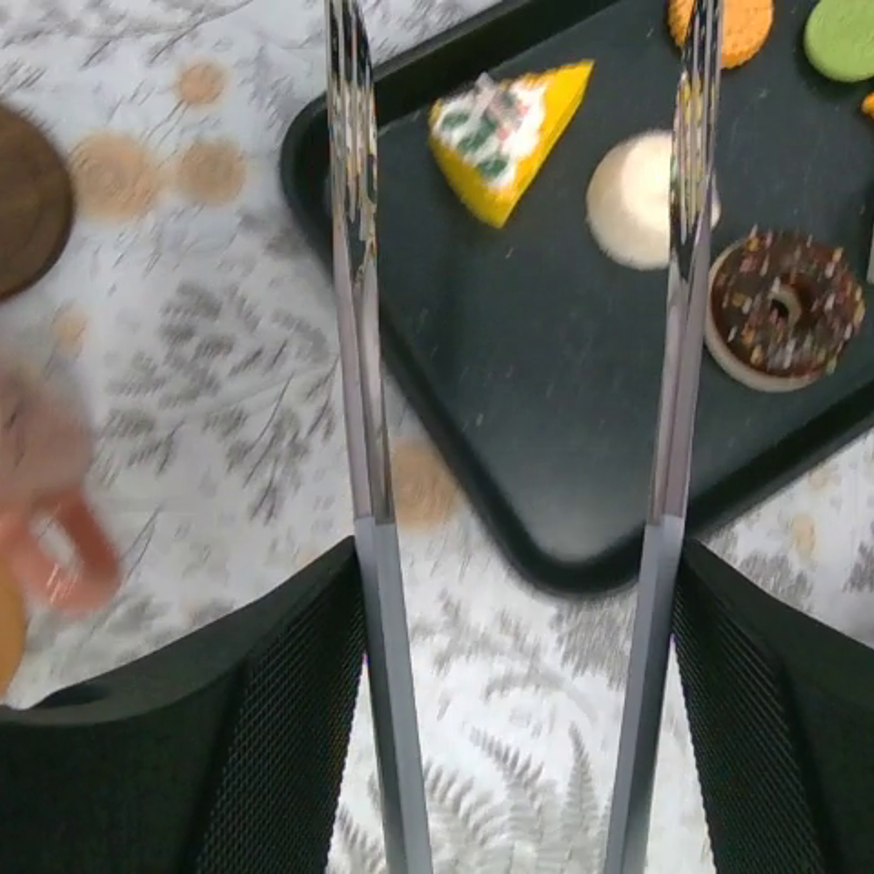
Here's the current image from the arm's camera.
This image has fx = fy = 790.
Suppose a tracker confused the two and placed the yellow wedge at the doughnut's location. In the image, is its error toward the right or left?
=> right
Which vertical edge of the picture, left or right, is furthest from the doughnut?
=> left
